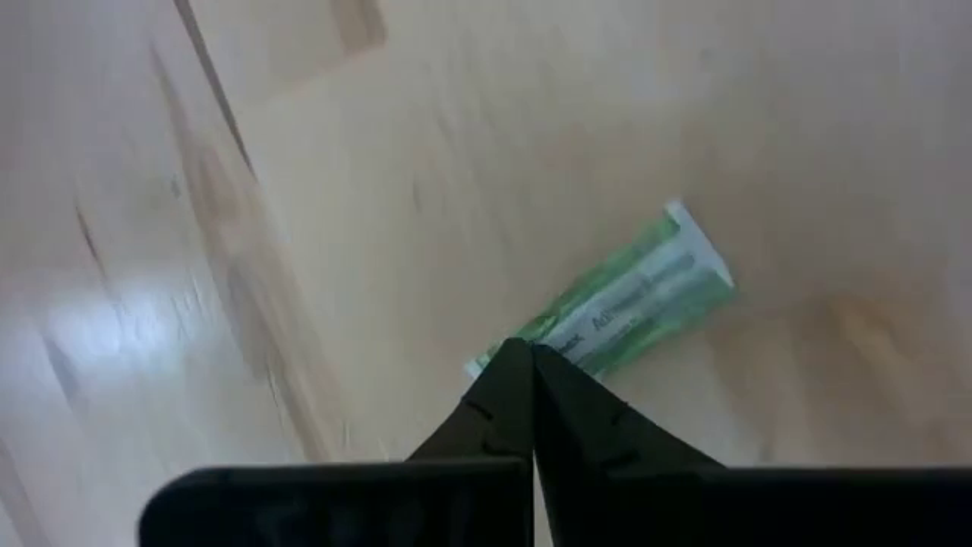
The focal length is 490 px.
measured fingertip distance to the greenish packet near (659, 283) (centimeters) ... 3
